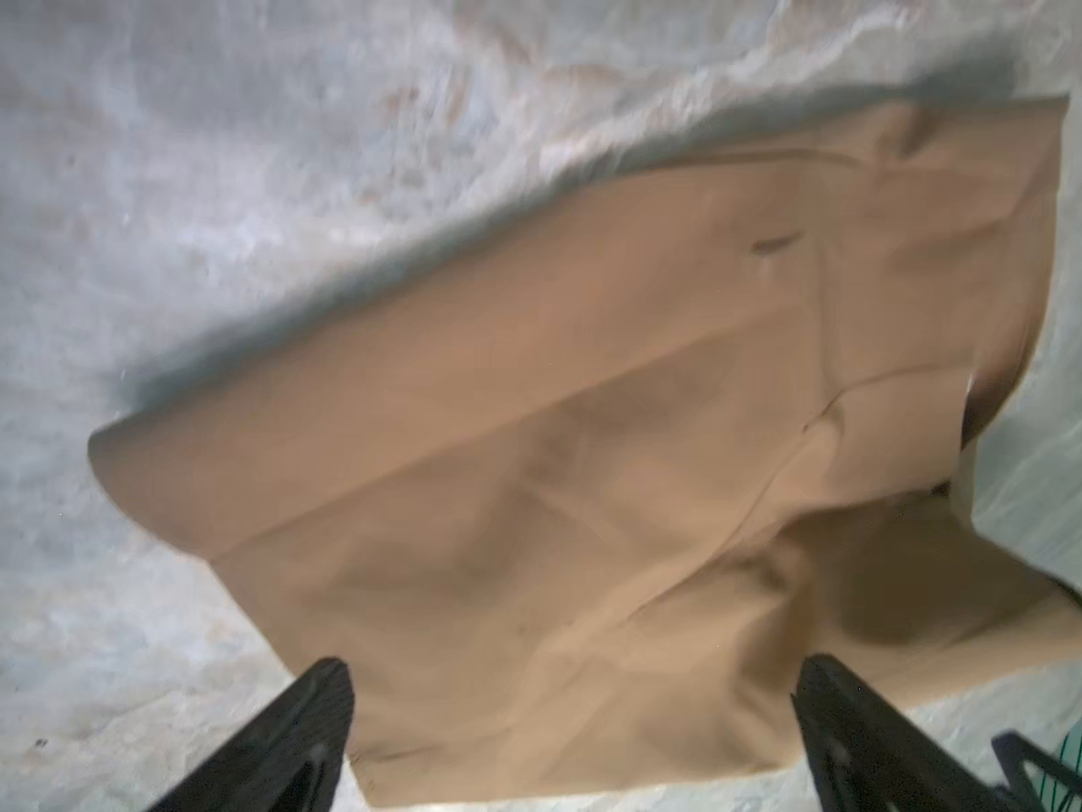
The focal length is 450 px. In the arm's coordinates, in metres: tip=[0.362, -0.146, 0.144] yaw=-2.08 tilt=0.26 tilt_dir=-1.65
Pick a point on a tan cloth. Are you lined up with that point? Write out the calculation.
Tan cloth: pixel (566, 488)
Spot straight below the gripper: (513, 430)
Error right in the image ≈ 0.022 m
Error up in the image ≈ -0.025 m
Image right, in the arm's axes = (cos(yaw), sin(yaw)) = (cos(-2.08), sin(-2.08)) = (-0.487, -0.873)
Image up, in the arm's axes = (-sin(yaw), cos(yaw)) = (0.873, -0.487)
Move = error right · image right + error up · image up = 0.022 · (-0.487, -0.873) + (-0.025) · (0.873, -0.487) = (-0.033, -0.007) m
New position = tip + move = (0.362, -0.146) + (-0.033, -0.007) = (0.329, -0.153) m
Length of the move = √((-0.033)² + (-0.007)²) = 0.034 m
Lined up (within 0.02 m)? 0.034 ≥ 0.02, so no
